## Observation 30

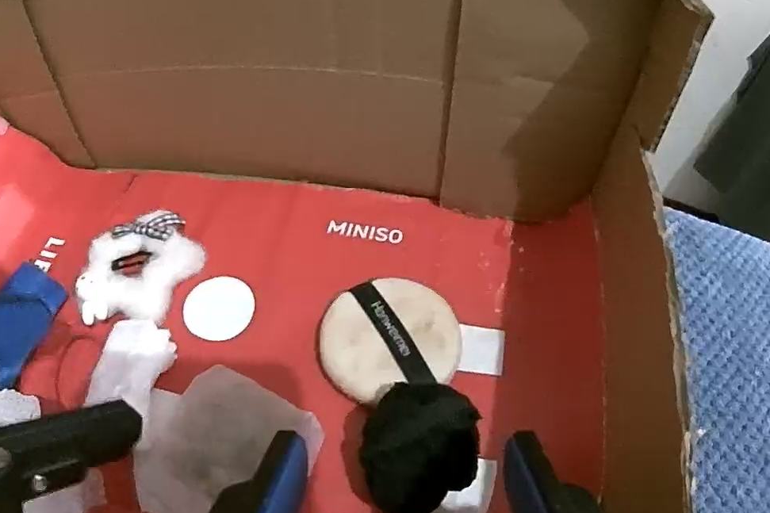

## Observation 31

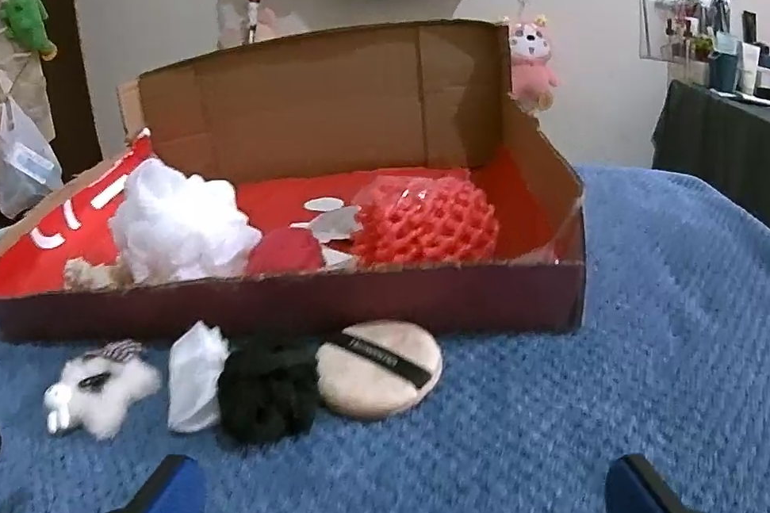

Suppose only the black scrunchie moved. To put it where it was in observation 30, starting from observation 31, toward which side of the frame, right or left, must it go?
right
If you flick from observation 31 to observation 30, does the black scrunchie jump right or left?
right
